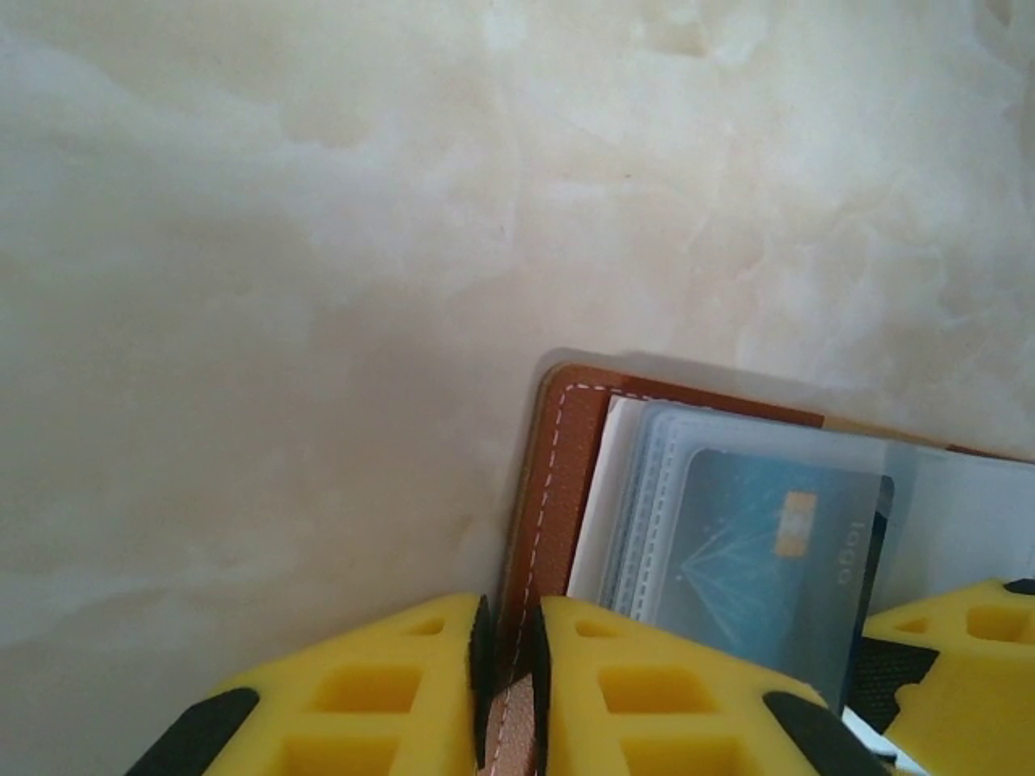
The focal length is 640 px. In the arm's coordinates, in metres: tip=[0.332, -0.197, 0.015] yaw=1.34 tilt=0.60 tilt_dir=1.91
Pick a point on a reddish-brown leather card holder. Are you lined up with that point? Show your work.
Reddish-brown leather card holder: at (558, 487)
Going straight down, the gripper lands at: (512, 625)
Gap right in the picture ≈ 0.006 m
Gap up in the picture ≈ 0.021 m
Picture right, in the arm's axes = (cos(yaw), sin(yaw)) = (cos(1.34), sin(1.34)) = (0.229, 0.973)
Picture up, in the arm's axes = (-sin(yaw), cos(yaw)) = (-0.973, 0.229)
Move = gap right * picture right + gap up * picture up = 0.006 * (0.229, 0.973) + 0.021 * (-0.973, 0.229) = (-0.019, 0.011) m
Target = tip + move = (0.332, -0.197) + (-0.019, 0.011) = (0.313, -0.186) m
Length of the move = sqrt((-0.019)^2 + 0.011^2) = 0.022 m
Lined up (within 0.02 m)? 0.022 >= 0.02, so no
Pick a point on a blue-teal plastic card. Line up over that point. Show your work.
Blue-teal plastic card: at (760, 558)
Going straight down, the gripper lands at: (512, 625)
Gap right in the picture ≈ 0.041 m
Gap up in the picture ≈ 0.006 m
Picture right, in the arm's axes = (cos(yaw), sin(yaw)) = (cos(1.34), sin(1.34)) = (0.229, 0.973)
Picture up, in the arm's axes = (-sin(yaw), cos(yaw)) = (-0.973, 0.229)
Move = gap right * picture right + gap up * picture up = 0.041 * (0.229, 0.973) + 0.006 * (-0.973, 0.229) = (0.004, 0.041) m
Target = tip + move = (0.332, -0.197) + (0.004, 0.041) = (0.336, -0.156) m
Length of the move = sqrt(0.004^2 + 0.041^2) = 0.041 m
Already lined up (within 0.02 m)? 0.041 >= 0.02, so no
